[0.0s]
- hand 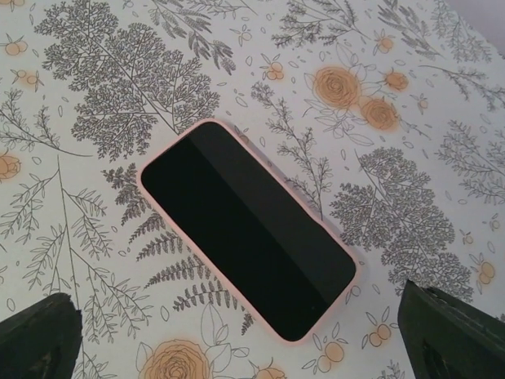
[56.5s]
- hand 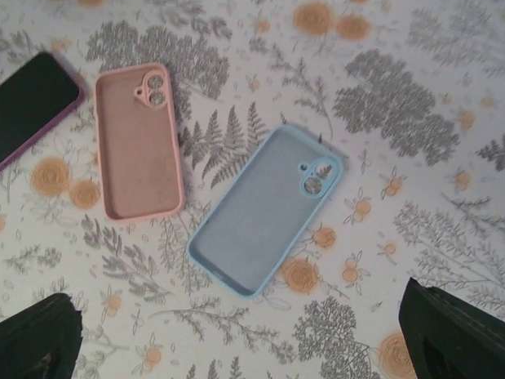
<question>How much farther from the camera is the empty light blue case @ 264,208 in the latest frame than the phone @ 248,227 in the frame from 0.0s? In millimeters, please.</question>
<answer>92 mm</answer>
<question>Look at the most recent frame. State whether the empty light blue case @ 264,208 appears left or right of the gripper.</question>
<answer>right</answer>
